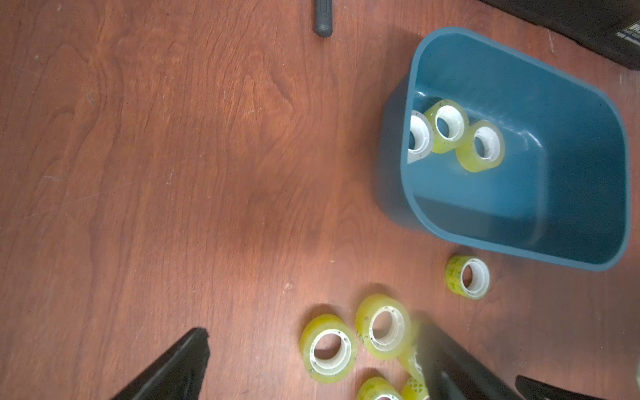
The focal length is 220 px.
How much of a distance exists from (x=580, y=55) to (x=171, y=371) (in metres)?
0.541

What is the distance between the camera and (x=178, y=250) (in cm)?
18.5

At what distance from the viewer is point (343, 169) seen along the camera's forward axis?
0.222 meters

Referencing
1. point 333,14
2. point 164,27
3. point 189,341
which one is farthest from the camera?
point 333,14

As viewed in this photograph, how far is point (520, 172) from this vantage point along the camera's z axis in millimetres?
268

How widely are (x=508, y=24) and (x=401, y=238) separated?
0.997 feet

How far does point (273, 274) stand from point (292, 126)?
13.0cm

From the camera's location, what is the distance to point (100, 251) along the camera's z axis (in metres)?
0.173

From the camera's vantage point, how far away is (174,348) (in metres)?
0.078

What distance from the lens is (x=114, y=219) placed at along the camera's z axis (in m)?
0.177

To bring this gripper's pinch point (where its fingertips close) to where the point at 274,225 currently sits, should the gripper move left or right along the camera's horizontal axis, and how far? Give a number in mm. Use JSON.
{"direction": "left", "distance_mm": 37}

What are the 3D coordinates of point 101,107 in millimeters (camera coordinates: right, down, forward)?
(-173, -75, 181)

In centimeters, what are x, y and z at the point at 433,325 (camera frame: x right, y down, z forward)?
(12.0, 11.5, 22.8)

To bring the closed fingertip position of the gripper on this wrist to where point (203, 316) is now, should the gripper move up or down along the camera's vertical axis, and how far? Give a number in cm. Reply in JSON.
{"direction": "down", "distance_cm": 3.5}

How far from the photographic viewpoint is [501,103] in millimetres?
240

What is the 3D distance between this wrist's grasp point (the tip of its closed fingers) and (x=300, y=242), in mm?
114

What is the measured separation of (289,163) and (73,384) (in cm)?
22.5

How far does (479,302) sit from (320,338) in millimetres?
178

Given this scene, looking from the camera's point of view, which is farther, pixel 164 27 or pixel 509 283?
pixel 509 283

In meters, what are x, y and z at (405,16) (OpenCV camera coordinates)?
(0.102, -0.201, 0.255)

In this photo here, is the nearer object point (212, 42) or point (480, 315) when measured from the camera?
point (212, 42)

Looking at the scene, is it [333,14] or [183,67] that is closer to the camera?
[183,67]

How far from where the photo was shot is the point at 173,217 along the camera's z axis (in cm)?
18.6

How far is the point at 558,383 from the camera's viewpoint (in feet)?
0.846

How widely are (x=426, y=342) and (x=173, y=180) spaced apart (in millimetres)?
204

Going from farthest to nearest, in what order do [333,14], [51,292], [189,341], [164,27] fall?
[333,14]
[164,27]
[51,292]
[189,341]

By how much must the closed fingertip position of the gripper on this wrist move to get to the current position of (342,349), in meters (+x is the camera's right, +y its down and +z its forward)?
(0.024, 0.068, 0.102)
